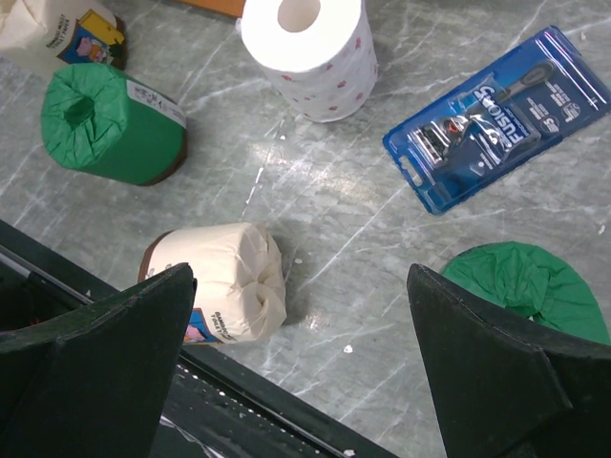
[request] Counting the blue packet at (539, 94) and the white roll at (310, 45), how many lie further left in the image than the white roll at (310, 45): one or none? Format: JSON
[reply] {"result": "none"}
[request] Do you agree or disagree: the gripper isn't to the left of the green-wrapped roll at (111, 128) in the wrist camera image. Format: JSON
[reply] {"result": "agree"}
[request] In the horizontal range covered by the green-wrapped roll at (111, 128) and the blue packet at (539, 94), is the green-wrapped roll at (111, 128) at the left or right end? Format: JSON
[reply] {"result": "left"}
